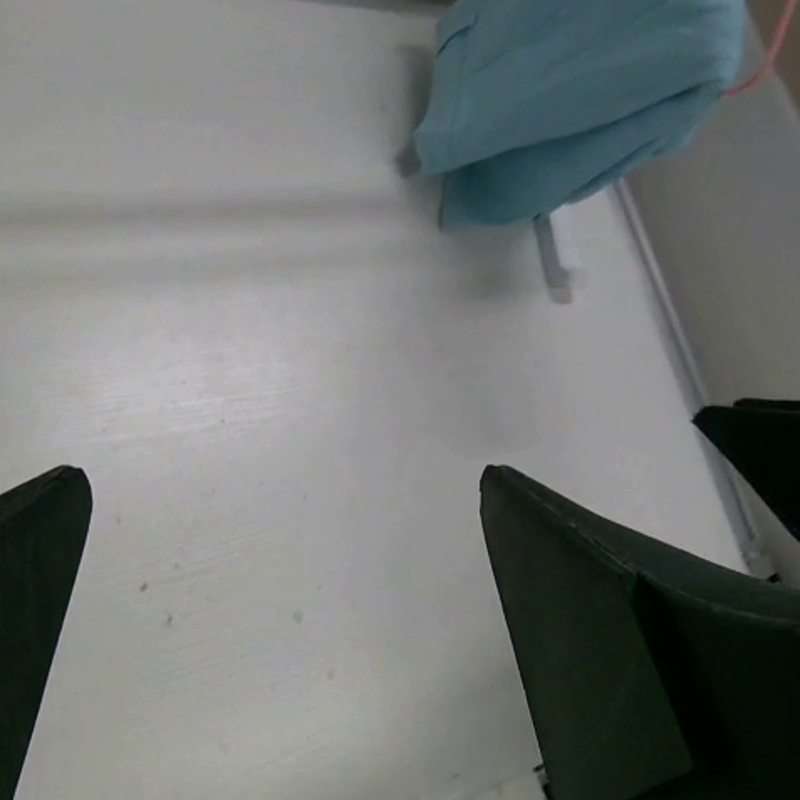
The Euclidean distance from the gripper fingertips to the cloth at (559, 91) is 17.4 in.
